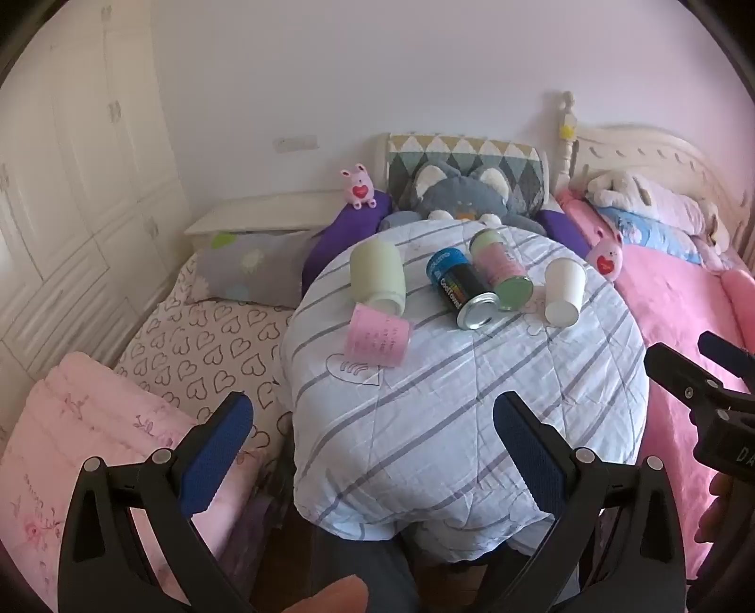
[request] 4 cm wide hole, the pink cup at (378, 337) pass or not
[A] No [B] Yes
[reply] A
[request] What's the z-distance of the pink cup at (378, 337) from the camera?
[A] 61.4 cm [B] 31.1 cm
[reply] B
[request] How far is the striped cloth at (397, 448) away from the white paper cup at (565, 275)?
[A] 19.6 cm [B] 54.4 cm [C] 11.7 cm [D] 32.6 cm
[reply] D
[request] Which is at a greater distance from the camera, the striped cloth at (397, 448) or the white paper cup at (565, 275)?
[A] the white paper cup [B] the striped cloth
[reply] A
